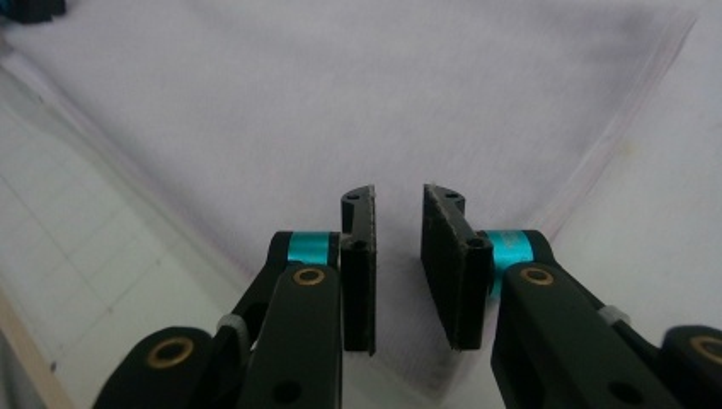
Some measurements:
Question: How big is the depth gap between point <356, 113> and point <259, 261>? (Unit: cm) Use a full sentence.
Answer: Behind point <259, 261>, at a greater camera distance, sits point <356, 113>, by 3.3 centimeters.

Question: So how far is point <547, 288> from point <612, 115>? (Unit: cm) Use a full sentence.
Answer: The distance separating point <547, 288> and point <612, 115> is roughly 12.5 centimeters.

Question: Looking at this photo, what's the depth of point <525, 113>? (Unit: cm) Use a full sentence.
Answer: Judging by eye, point <525, 113> is 15.9 centimeters from the camera.

Question: Checking: how far is point <547, 288> from my camera right now? (Unit: cm) Use a full sentence.
Answer: Seen from the camera, point <547, 288> lies at a depth of 6.2 centimeters.

Question: Given point <612, 115> and point <317, 62>, return the one farther from the camera. Use a full sentence.
Answer: Comparing point <612, 115> with point <317, 62>, the object at greater depth is point <317, 62>.

